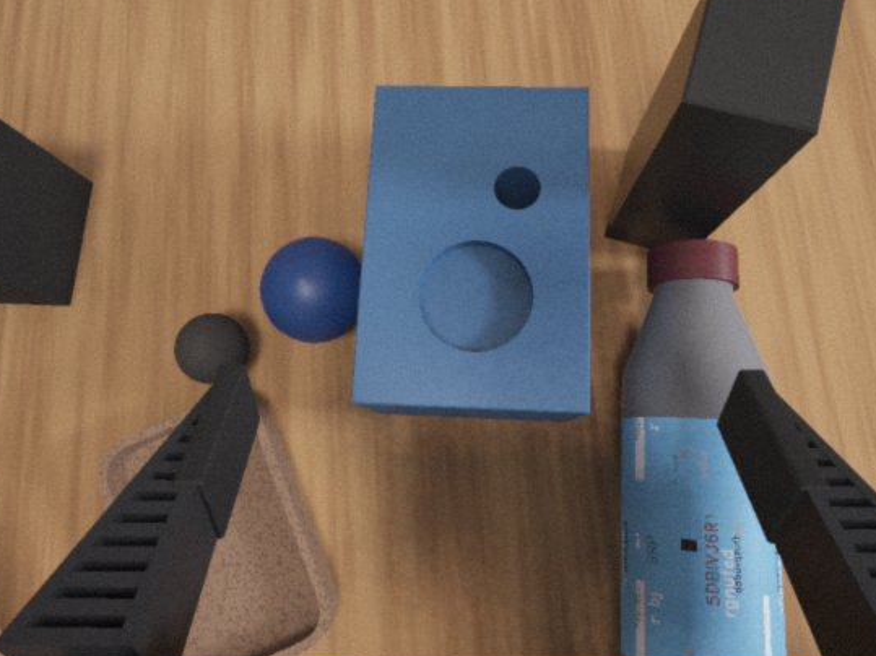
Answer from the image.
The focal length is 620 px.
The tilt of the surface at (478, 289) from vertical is 90°.
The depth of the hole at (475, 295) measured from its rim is 0.2 inches.
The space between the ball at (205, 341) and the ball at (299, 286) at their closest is 0.5 inches.
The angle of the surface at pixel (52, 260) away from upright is 0°.
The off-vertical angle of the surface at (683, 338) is 57°.
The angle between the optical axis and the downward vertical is 12°.
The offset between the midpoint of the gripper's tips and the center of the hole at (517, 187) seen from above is 2.7 inches.
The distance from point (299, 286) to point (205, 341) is 1.7 inches.
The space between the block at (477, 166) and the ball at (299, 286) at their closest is 0.2 inches.
